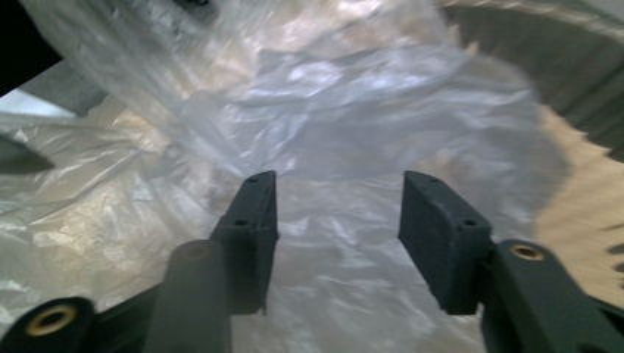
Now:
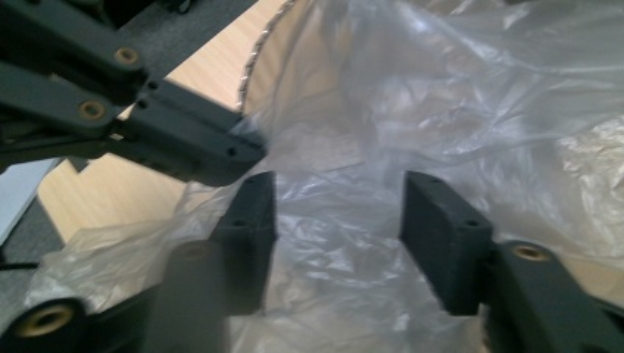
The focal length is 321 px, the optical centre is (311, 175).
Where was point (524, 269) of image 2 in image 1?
on the gripper
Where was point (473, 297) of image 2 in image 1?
on the gripper
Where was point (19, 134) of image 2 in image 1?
moved
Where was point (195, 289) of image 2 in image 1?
on the gripper
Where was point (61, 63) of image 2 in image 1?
moved
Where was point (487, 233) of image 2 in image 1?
on the gripper
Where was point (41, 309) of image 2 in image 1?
on the gripper
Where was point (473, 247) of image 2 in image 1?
on the gripper
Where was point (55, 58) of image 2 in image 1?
moved
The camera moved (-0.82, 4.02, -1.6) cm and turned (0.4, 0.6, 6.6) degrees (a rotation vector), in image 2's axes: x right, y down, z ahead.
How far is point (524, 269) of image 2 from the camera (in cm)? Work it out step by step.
In image 1: it moves with the camera, so can't triangulate
Estimated depth: about 6.2 cm
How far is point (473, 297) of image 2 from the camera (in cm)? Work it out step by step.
In image 1: it moves with the camera, so can't triangulate
Estimated depth: about 7.5 cm
